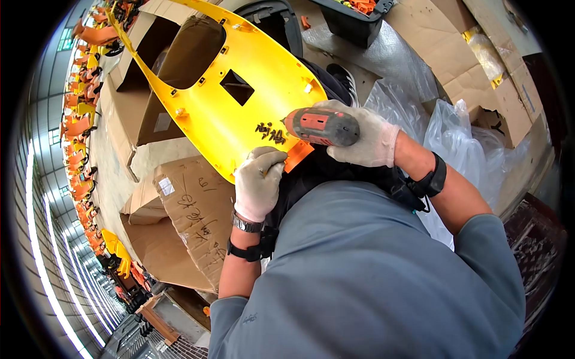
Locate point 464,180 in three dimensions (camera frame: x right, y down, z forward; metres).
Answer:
(0.272, -0.003, 0.194)

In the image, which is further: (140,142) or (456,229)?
(140,142)

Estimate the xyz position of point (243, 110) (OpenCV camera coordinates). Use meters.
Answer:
(-0.108, -0.162, 0.383)

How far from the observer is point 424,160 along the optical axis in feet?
0.68

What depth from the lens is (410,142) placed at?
0.709 ft

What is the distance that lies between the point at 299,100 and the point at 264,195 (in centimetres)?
18.8

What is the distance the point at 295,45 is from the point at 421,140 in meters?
0.51

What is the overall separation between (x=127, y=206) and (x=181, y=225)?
0.76 m

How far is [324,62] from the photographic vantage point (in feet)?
2.25

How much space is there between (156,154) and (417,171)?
5.340 feet

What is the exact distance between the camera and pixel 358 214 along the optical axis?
0.25 m

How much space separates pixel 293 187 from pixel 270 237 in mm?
122

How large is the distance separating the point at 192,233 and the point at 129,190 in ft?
6.44

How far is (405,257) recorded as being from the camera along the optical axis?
14.5 cm

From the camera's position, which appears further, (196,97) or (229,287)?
(196,97)

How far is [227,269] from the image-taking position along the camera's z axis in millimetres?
321

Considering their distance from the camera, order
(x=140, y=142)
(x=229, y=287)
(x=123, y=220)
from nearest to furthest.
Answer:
(x=229, y=287) → (x=140, y=142) → (x=123, y=220)

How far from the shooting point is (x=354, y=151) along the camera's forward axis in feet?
0.80

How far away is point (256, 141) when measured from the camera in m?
0.38

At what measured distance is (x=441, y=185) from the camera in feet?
0.65

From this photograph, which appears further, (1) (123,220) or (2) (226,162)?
(1) (123,220)

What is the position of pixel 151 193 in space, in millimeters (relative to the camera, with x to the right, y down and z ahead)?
(-673, 54, 694)

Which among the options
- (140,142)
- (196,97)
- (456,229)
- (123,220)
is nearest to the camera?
(456,229)
